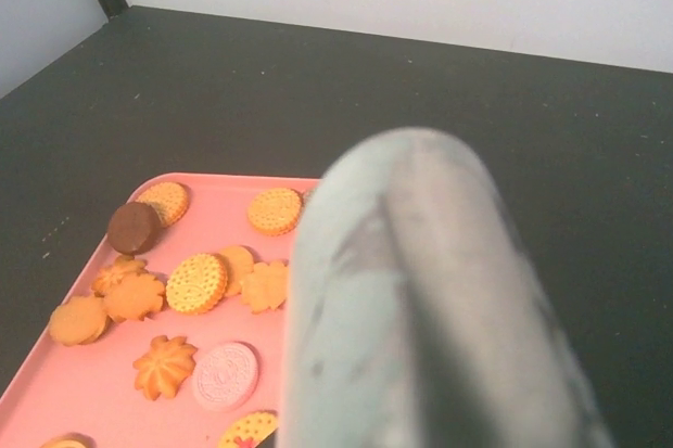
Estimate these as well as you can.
1. Could you work out the distance between the orange cookie @ <276, 206> and the pale pink cookie @ <224, 380>?
14.3 centimetres.
2. width of the pale pink cookie @ <224, 380>?
4.4 centimetres.
3. Which is more close to camera, the pink tray @ <71, 394> or the dark brown cookie @ <135, 226>?
The pink tray.
4. Is the pale pink cookie @ <224, 380> or the orange cookie @ <276, 206> the nearer one?
The pale pink cookie.
